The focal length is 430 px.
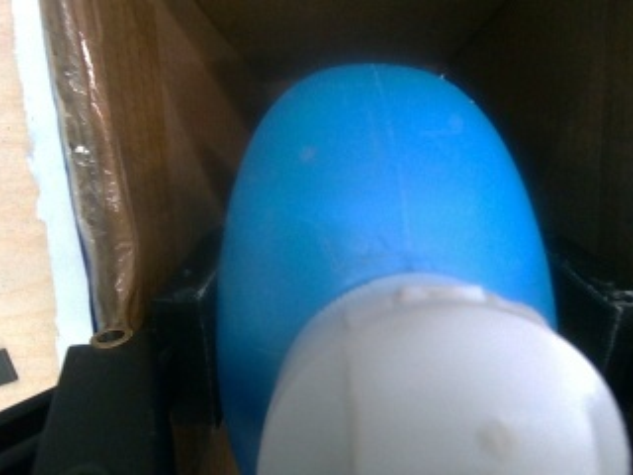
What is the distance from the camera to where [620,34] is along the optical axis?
82 millimetres

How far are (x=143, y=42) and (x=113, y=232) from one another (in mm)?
37

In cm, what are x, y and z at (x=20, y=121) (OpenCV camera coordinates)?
(-16.6, -6.5, 25.0)

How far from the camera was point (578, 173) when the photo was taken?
99 millimetres

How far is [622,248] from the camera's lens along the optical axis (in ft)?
0.244

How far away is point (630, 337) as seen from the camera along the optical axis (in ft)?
0.230

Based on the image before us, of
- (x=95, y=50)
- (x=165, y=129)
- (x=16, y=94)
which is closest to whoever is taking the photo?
(x=95, y=50)

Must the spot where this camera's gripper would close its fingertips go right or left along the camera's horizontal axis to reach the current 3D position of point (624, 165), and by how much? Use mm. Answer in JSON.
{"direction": "right", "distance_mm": 47}

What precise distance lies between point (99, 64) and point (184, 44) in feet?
0.130

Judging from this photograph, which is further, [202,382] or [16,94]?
[16,94]

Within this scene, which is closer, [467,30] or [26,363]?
[467,30]

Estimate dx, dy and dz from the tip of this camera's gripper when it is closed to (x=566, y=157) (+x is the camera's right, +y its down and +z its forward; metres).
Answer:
(0.046, -0.027, -0.011)

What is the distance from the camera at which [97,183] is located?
0.070 m

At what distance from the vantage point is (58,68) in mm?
65

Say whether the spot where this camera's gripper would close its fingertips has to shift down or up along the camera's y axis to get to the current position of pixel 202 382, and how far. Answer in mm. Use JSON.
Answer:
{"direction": "down", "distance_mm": 20}

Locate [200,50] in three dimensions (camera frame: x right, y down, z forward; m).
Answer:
(-0.026, -0.042, 0.097)

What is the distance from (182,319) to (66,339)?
8.82 inches

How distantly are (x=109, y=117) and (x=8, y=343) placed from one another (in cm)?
26.2

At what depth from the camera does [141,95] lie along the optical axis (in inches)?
3.19

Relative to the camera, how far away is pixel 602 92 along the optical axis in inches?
3.50

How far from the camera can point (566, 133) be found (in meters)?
0.103

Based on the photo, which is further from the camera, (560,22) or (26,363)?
(26,363)

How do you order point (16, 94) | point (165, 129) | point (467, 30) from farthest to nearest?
point (16, 94), point (467, 30), point (165, 129)

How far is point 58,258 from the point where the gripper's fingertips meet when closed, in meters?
0.212

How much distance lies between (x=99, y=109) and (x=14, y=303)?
251 mm

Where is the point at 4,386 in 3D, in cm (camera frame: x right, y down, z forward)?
(-18.9, 9.1, 27.0)

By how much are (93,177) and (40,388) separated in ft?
0.852
